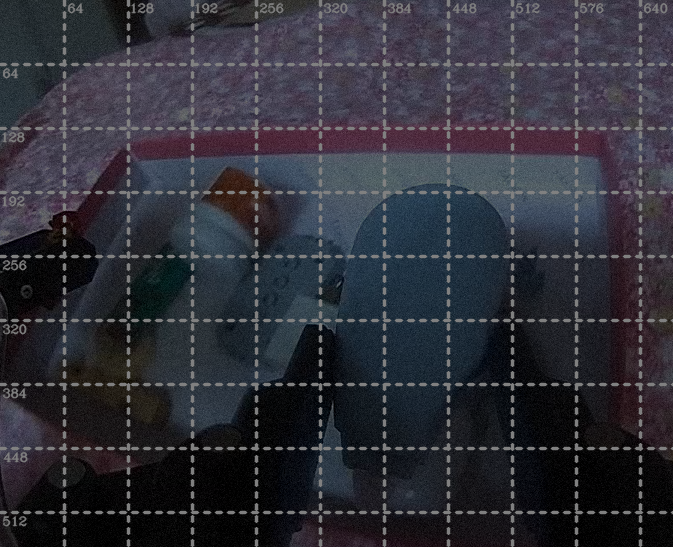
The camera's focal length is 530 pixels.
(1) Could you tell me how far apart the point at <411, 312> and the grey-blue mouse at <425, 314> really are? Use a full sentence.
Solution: From the point at <411, 312> to the grey-blue mouse at <425, 314> it is 0.003 m.
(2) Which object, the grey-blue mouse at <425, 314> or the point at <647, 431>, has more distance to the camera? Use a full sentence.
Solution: Of the pair the grey-blue mouse at <425, 314> and the point at <647, 431>, the one farther out is the point at <647, 431>.
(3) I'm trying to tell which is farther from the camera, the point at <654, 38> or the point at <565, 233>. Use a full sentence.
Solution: In terms of distance to the camera, between the point at <654, 38> and the point at <565, 233> the larger belongs to the point at <654, 38>.
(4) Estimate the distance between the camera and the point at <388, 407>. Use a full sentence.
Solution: Measured from the camera, the point at <388, 407> is 0.112 m away.
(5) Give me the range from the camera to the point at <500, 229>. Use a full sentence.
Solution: The point at <500, 229> is at a depth of 0.126 m.
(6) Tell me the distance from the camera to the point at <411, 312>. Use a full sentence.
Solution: The distance between the lens and the point at <411, 312> is 0.121 m.
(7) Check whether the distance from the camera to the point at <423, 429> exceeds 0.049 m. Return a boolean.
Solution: True
